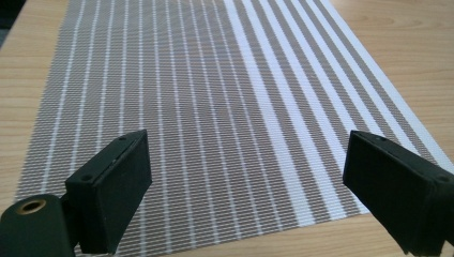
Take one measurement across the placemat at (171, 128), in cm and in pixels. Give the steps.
Actual size ≈ 30.5 cm
Edge pixels: (34, 128), (426, 128)
Apparent size = 426 − 34 = 392 px
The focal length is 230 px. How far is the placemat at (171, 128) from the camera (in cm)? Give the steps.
Depth = focal length × actual size ÷ apparent size = 230 × 30.5 ÷ 392 = 17.9 cm
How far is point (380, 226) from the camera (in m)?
0.147
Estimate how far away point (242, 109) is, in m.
0.179
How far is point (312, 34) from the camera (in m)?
0.255
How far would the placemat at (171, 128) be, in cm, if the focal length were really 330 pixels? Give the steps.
Depth = focal length × actual size ÷ apparent size = 330 × 30.5 ÷ 392 = 25.7 cm
